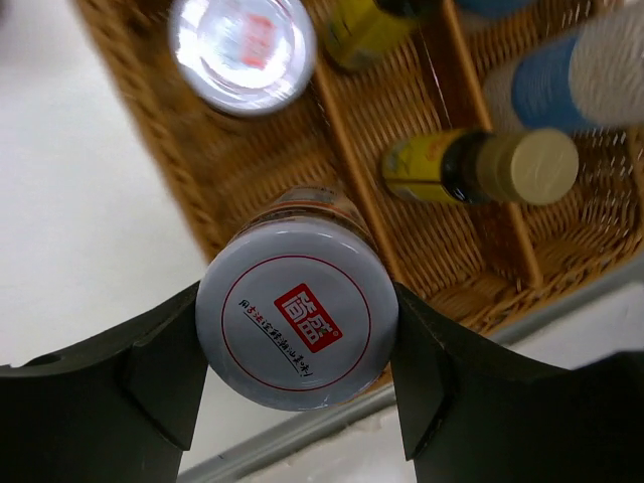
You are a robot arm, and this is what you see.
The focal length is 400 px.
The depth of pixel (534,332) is 13.8 inches.
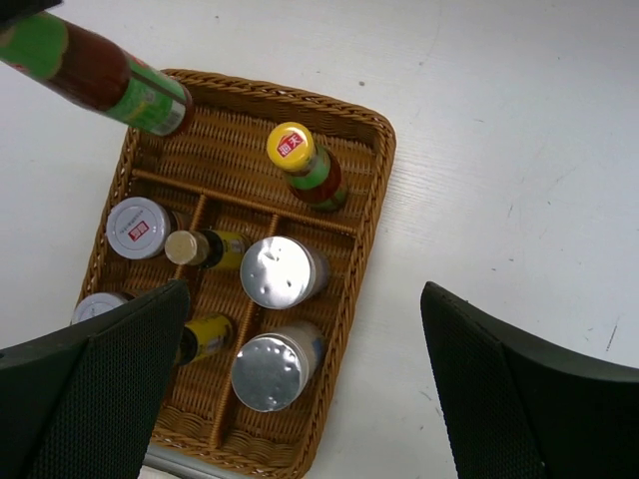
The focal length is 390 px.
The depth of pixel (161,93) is 12.4 inches.
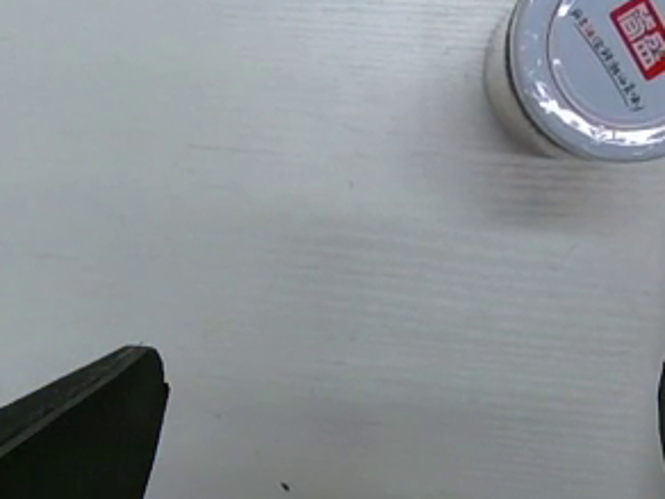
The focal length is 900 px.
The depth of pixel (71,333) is 13.8 inches.
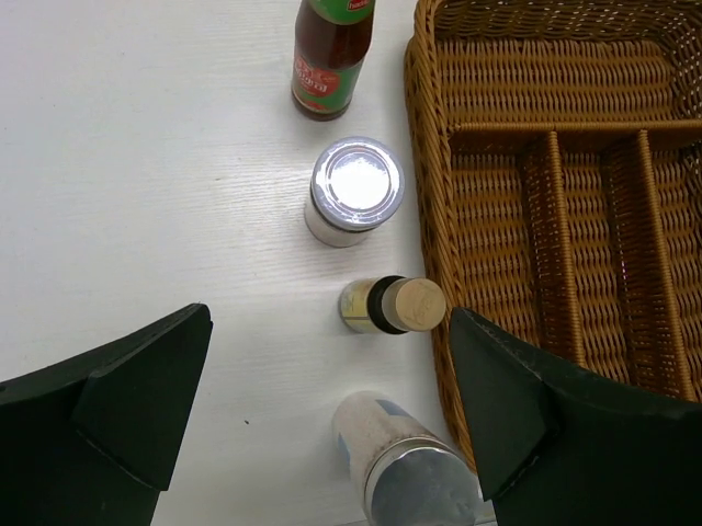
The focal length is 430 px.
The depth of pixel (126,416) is 3.7 inches.
